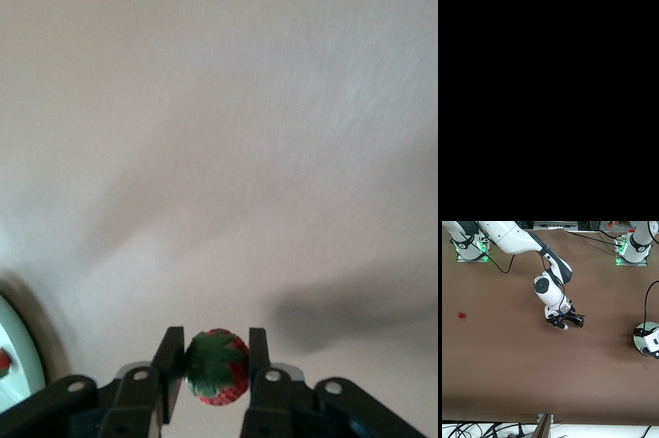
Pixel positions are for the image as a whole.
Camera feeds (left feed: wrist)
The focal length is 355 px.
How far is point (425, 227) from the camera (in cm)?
14.5
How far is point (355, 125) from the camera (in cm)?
15.0
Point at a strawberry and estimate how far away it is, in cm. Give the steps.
Location: (216, 367)
Edges: (215, 329), (215, 405)
Size in pixels = 405 - 329 = 76 px
True size ≈ 3.0 cm
Distance from the camera = focal length × true size / size in pixels = 355 × 3.0 / 76 = 14.0 cm
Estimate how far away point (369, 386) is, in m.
0.18
